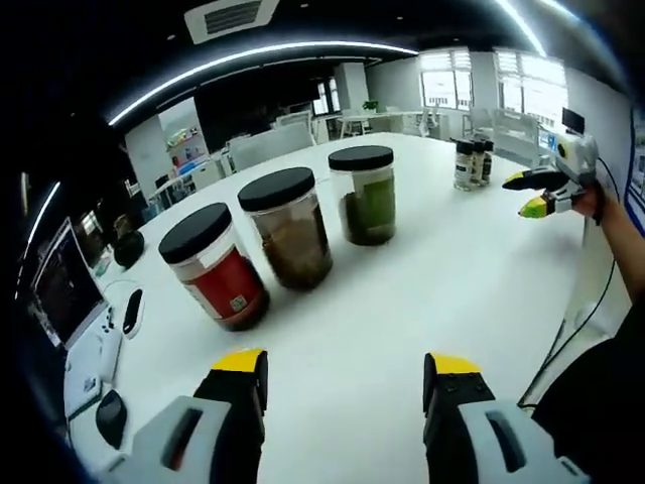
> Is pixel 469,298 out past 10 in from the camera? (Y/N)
N
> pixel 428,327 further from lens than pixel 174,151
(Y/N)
N
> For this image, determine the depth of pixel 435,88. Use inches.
about 140.1 in
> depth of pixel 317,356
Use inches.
about 7.2 in
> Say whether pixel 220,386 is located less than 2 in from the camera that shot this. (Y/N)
N
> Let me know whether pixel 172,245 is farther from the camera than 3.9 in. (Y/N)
Y
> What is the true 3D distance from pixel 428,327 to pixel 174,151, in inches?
about 166.2 in
